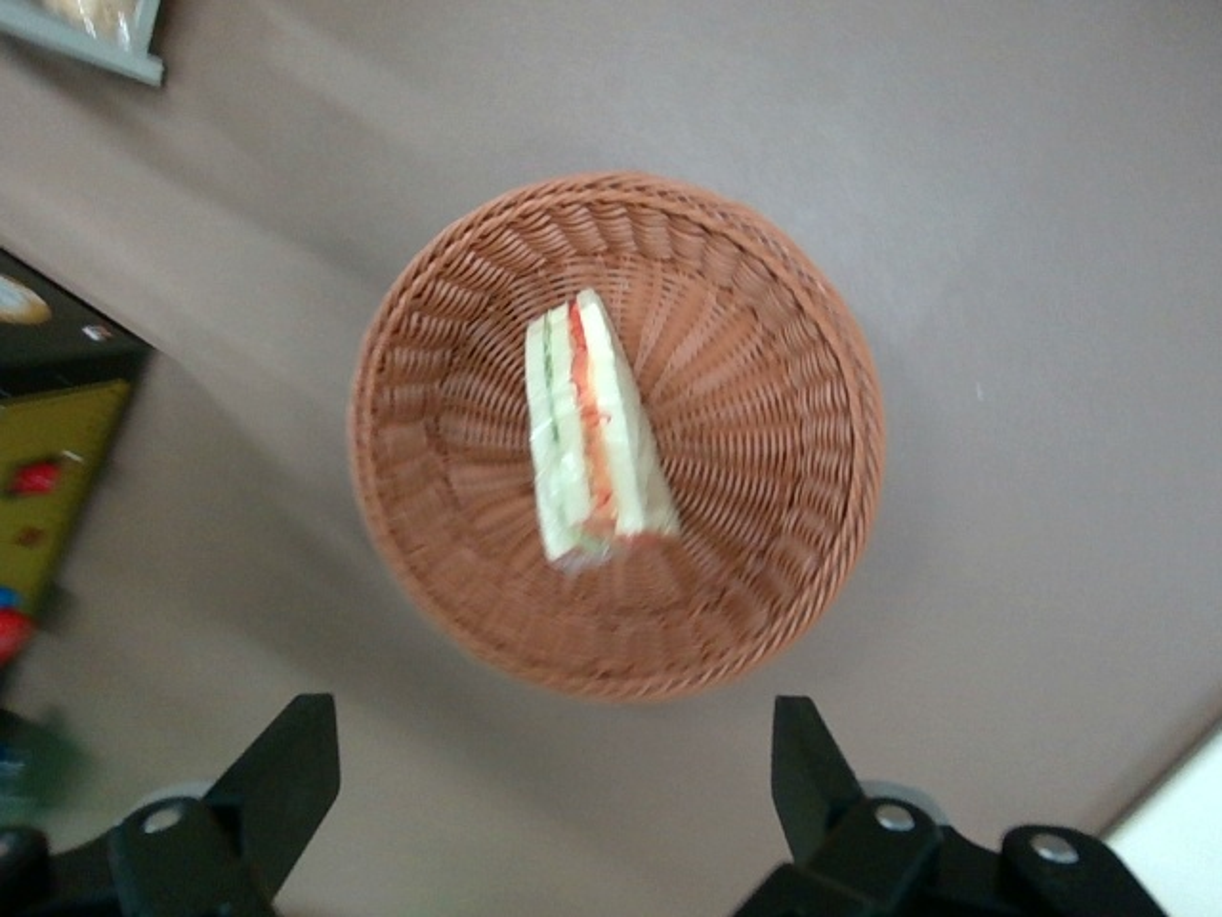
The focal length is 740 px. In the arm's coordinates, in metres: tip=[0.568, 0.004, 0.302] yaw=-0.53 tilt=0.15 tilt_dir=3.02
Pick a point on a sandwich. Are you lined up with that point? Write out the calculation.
Sandwich: at (600, 486)
Where the gripper would land: (643, 491)
Error right in the image: about -0.019 m
Error up in the image: about 0.003 m
Image right, in the arm's axes = (cos(yaw), sin(yaw)) = (cos(-0.53), sin(-0.53)) = (0.863, -0.506)
Image up, in the arm's axes = (-sin(yaw), cos(yaw)) = (0.506, 0.863)
Move = error right * image right + error up * image up = -0.019 * (0.863, -0.506) + 0.003 * (0.506, 0.863) = (-0.015, 0.012) m
Goal = tip + move = (0.568, 0.004) + (-0.015, 0.012) = (0.553, 0.016) m
Distance to move = sqrt((-0.015)^2 + 0.012^2) = 0.019 m
Lined up (within 0.02 m)? 0.019 < 0.02, so yes
